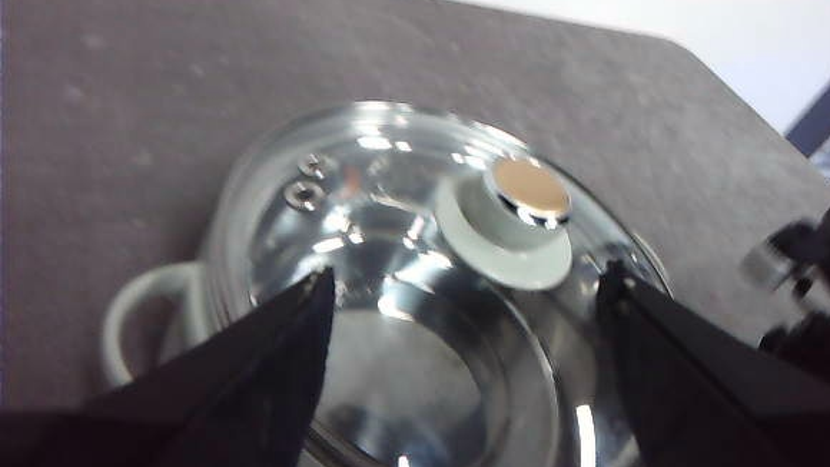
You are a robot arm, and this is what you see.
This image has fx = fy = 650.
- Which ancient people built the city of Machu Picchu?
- The Inca
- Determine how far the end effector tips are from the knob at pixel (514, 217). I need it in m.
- 0.144 m.
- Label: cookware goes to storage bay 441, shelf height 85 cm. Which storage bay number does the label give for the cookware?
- The label says the cookware goes to storage bay 441.
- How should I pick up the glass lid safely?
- Grip it firmly by the knob and lift it slowly, keeping it level so the glass doesn't knock against anything.
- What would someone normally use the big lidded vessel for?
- Cooking food
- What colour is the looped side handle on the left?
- Pale cream or off-white
